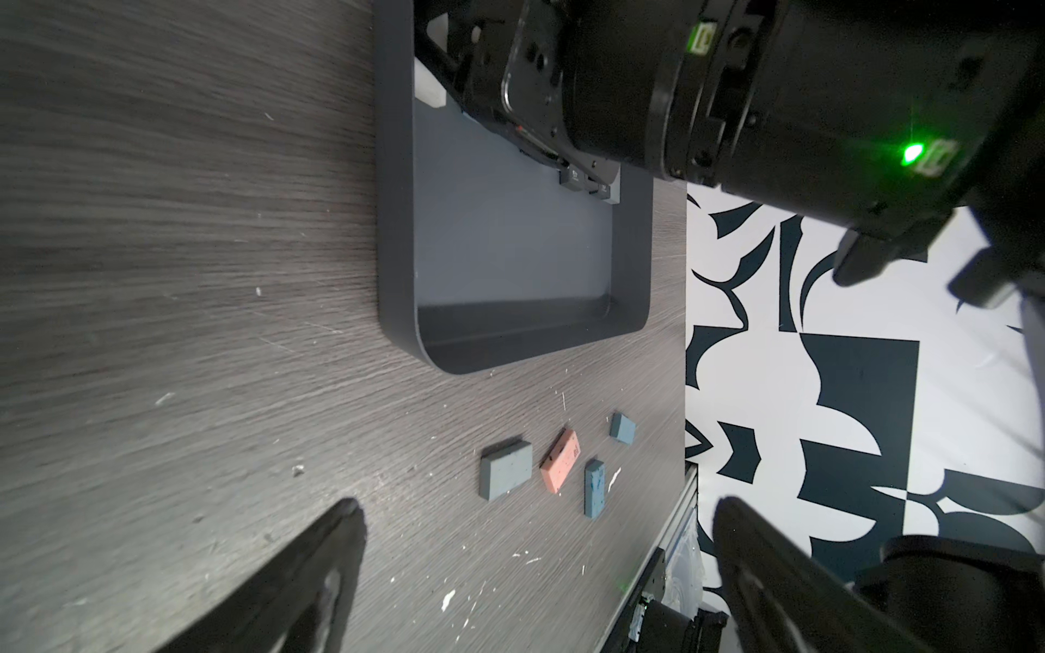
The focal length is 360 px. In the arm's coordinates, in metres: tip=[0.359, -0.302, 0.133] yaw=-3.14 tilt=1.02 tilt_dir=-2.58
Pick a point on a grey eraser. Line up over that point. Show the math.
Grey eraser: pixel (506, 468)
Spot straight below the gripper: (325, 435)
Gap right in the image ≈ 0.115 m
Gap up in the image ≈ -0.048 m
Image right, in the arm's axes = (cos(yaw), sin(yaw)) = (cos(-3.14), sin(-3.14)) = (-1.000, -0.002)
Image up, in the arm's axes = (-sin(yaw), cos(yaw)) = (0.002, -1.000)
Move = gap right × image right + gap up × image up = 0.115 × (-1.000, -0.002) + (-0.048) × (0.002, -1.000) = (-0.115, 0.048) m
Target = tip + move = (0.359, -0.302) + (-0.115, 0.048) = (0.244, -0.254) m
Length of the move = √((-0.115)² + 0.048²) = 0.125 m
Lined up before the move (within 0.02 m)? 0.125 ≥ 0.02, so no
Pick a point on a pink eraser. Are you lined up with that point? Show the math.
Pink eraser: pixel (564, 454)
Spot straight below the gripper: (325, 435)
Gap right in the image ≈ 0.190 m
Gap up in the image ≈ -0.061 m
Image right, in the arm's axes = (cos(yaw), sin(yaw)) = (cos(-3.14), sin(-3.14)) = (-1.000, -0.002)
Image up, in the arm's axes = (-sin(yaw), cos(yaw)) = (0.002, -1.000)
Move = gap right × image right + gap up × image up = 0.190 × (-1.000, -0.002) + (-0.061) × (0.002, -1.000) = (-0.190, 0.061) m
Target = tip + move = (0.359, -0.302) + (-0.190, 0.061) = (0.169, -0.241) m
Length of the move = √((-0.190)² + 0.061²) = 0.200 m
Lined up (within 0.02 m)? 0.200 ≥ 0.02, so no
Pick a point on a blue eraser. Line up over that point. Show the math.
Blue eraser: pixel (593, 470)
Spot straight below the gripper: (325, 435)
Gap right in the image ≈ 0.249 m
Gap up in the image ≈ -0.093 m
Image right, in the arm's axes = (cos(yaw), sin(yaw)) = (cos(-3.14), sin(-3.14)) = (-1.000, -0.002)
Image up, in the arm's axes = (-sin(yaw), cos(yaw)) = (0.002, -1.000)
Move = gap right × image right + gap up × image up = 0.249 × (-1.000, -0.002) + (-0.093) × (0.002, -1.000) = (-0.249, 0.093) m
Target = tip + move = (0.359, -0.302) + (-0.249, 0.093) = (0.110, -0.209) m
Length of the move = √((-0.249)² + 0.093²) = 0.266 m
Lined up before the move (within 0.02 m)? 0.266 ≥ 0.02, so no
